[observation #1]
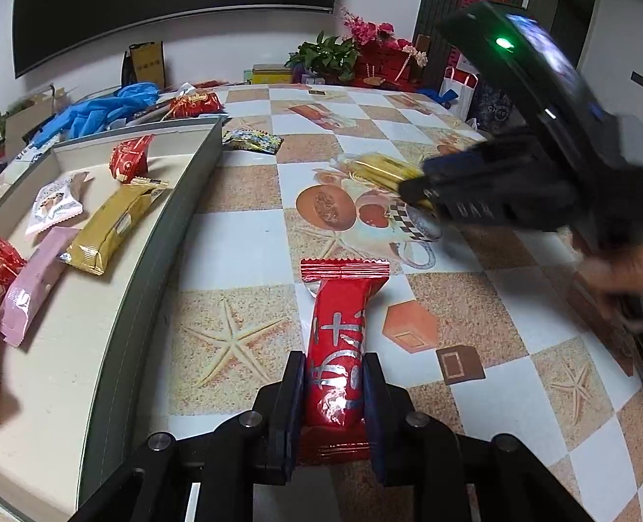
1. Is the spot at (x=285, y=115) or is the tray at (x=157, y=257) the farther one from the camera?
The spot at (x=285, y=115)
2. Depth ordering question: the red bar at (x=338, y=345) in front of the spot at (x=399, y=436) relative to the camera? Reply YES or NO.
NO
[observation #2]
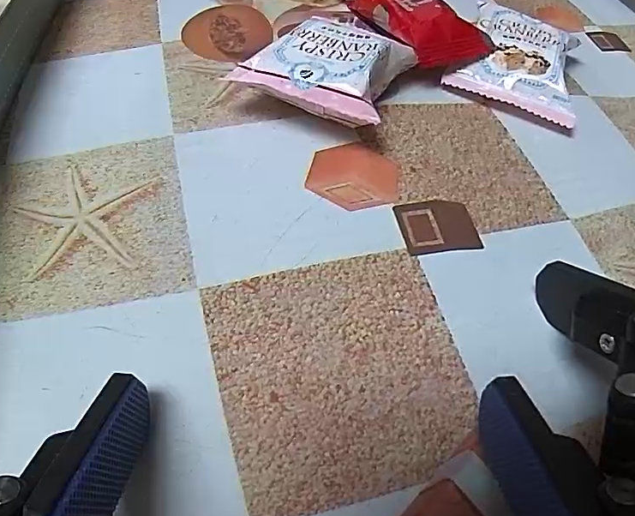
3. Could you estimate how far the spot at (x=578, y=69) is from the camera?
About 23.3cm
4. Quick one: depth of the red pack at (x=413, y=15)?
About 19.9cm
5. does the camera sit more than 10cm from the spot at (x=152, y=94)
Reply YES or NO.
YES
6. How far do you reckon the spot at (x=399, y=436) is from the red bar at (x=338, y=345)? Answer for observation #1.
About 4.9cm
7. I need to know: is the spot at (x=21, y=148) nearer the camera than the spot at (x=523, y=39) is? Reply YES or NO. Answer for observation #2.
YES
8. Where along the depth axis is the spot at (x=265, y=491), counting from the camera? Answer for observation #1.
About 8.6cm
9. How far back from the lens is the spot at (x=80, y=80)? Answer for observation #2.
About 19.2cm
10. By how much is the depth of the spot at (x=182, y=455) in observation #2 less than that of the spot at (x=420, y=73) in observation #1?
120.5cm
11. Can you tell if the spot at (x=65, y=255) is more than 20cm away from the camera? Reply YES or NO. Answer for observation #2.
NO
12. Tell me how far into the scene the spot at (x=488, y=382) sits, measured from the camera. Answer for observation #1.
About 12.4cm
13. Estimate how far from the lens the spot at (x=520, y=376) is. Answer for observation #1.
About 12.8cm
